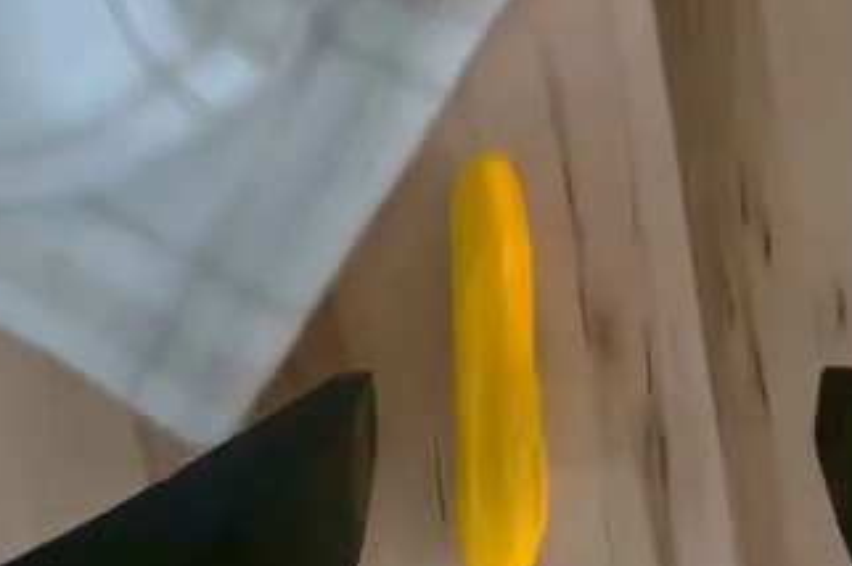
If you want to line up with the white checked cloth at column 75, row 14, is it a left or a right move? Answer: left
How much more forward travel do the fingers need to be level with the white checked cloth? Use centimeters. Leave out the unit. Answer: 1.7
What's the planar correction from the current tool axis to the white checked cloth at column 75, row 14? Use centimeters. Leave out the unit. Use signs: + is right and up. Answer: -6.8, 4.6
